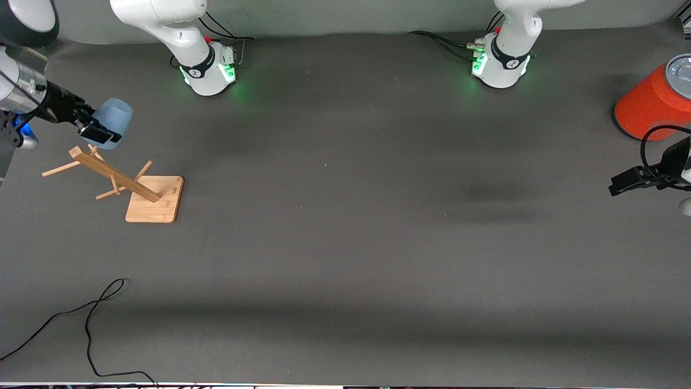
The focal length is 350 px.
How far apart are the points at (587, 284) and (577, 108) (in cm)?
58.9
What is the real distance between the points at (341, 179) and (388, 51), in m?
0.529
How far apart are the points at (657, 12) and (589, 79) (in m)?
0.357
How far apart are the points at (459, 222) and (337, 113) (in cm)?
54.3
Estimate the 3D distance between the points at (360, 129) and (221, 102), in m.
0.510
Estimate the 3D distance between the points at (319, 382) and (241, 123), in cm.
84.8
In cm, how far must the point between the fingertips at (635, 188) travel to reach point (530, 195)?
39.2
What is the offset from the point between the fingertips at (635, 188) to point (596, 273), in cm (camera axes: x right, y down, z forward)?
13.8, 23.3, 30.1
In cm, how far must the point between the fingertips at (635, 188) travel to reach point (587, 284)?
40.6
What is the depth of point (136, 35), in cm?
137.2
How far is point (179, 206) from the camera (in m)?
1.122
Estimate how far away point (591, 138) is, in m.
1.142
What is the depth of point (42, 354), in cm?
98.9
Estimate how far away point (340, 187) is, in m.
1.126
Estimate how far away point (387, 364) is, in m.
0.940
